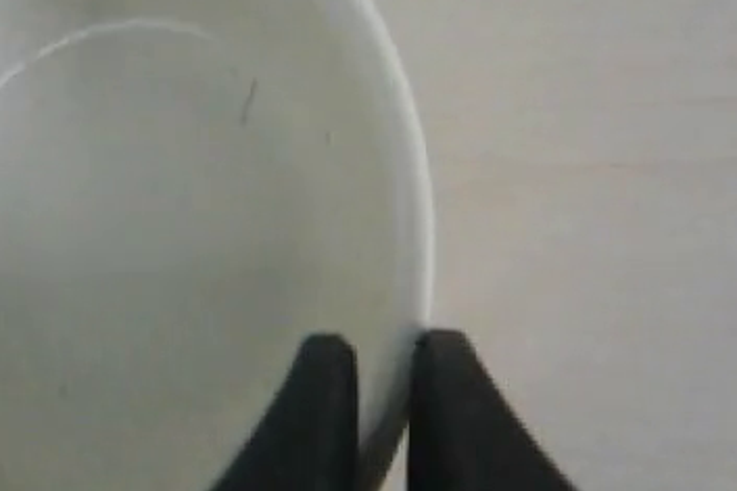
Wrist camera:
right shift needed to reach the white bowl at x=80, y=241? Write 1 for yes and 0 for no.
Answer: 0
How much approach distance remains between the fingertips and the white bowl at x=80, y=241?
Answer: 2.3 inches
